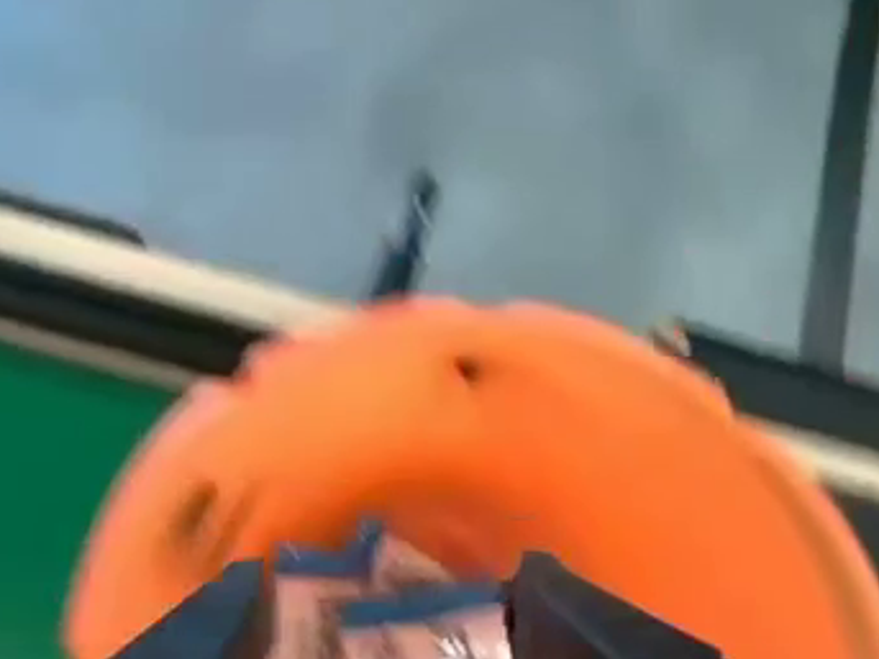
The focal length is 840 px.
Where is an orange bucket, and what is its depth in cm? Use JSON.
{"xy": [501, 426], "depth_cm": 24.2}
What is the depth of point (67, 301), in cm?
31.5
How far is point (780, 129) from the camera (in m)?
1.37
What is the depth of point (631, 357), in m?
0.19
